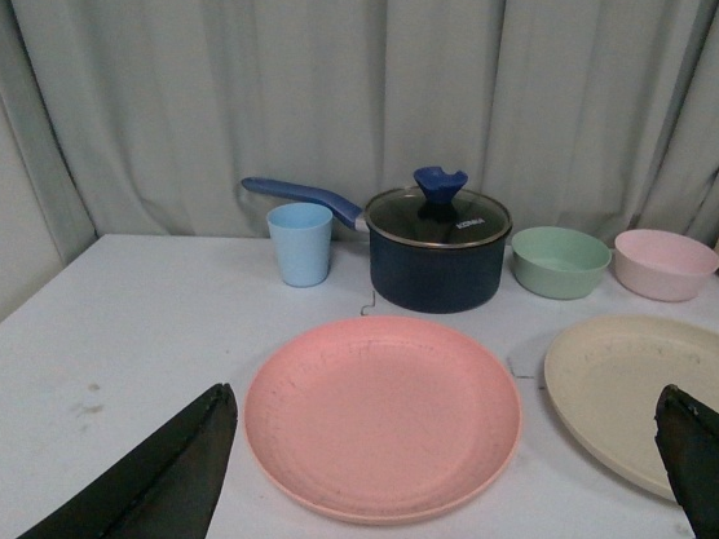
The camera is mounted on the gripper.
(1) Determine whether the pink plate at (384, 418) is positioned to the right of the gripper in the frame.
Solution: no
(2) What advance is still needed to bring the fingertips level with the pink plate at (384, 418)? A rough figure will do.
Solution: Still 0.25 m.
